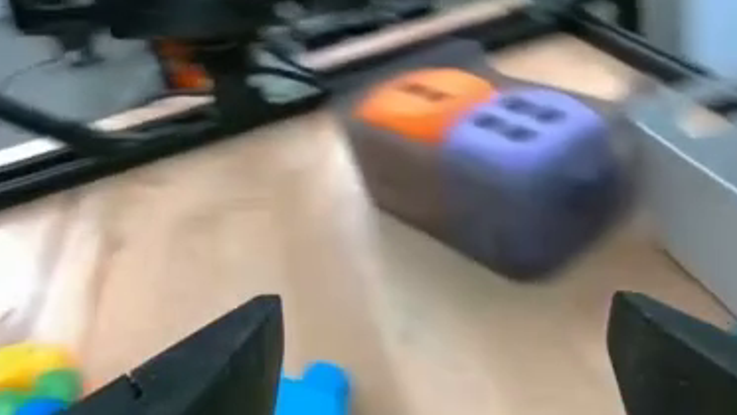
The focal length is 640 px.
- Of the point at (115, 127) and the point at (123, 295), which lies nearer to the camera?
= point at (123, 295)
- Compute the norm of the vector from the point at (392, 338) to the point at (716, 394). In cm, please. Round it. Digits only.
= 30
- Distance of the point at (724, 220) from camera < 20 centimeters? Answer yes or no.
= No
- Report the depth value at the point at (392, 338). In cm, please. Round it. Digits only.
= 37
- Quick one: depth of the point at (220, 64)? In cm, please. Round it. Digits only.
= 65
